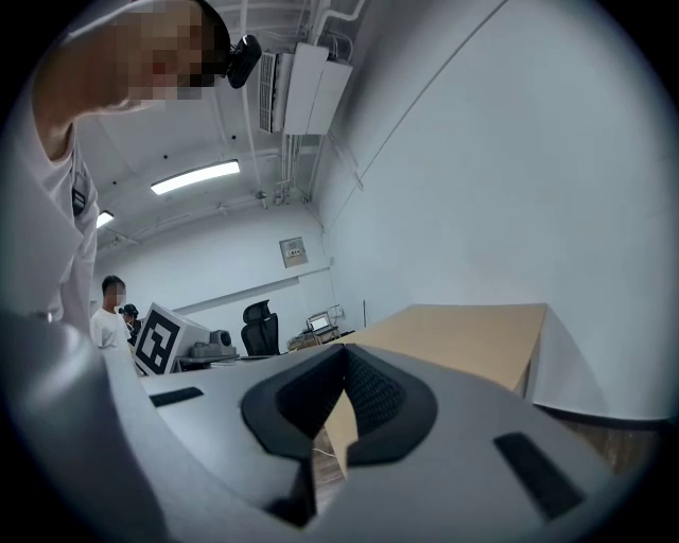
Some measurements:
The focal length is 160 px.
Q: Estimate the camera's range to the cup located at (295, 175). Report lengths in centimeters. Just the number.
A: Not found
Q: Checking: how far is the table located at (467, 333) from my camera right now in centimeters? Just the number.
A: 58
